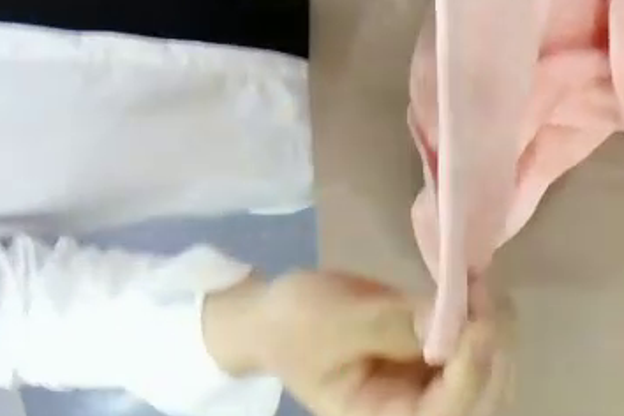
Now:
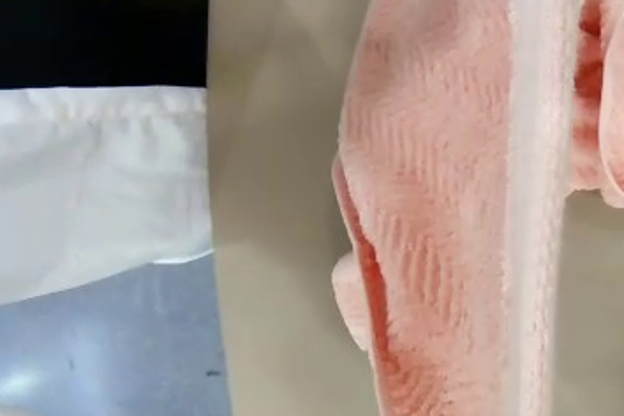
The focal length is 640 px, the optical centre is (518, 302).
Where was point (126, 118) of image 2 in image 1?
[245, 74]
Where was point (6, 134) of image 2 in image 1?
[148, 71]
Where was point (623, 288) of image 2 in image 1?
out of view
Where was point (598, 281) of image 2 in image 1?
out of view
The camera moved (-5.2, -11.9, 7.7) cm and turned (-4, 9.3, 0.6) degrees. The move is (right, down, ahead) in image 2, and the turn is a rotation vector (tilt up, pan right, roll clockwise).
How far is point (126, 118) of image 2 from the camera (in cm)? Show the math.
Match in image 1: (245, 74)
Lens distortion: too large to triangulate
Depth by eye ≈ 43.8 cm
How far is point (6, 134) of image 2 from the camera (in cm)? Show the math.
Match in image 1: (148, 71)
Lens distortion: too large to triangulate
Depth by eye ≈ 33.1 cm
